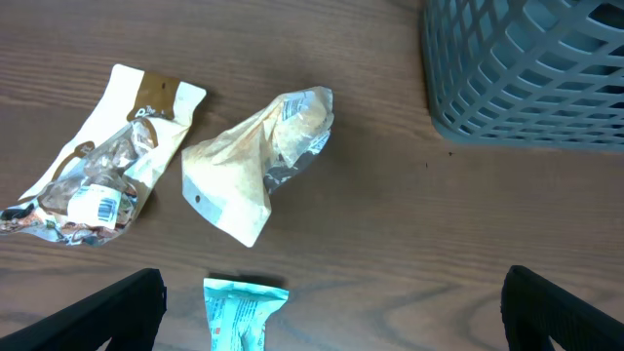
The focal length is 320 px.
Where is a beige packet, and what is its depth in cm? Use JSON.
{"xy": [239, 164], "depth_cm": 31.6}
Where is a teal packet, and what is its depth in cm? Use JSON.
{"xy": [241, 302], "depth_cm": 29.2}
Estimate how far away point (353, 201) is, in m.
0.377
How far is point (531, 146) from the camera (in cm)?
42.1
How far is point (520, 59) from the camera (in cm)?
24.4
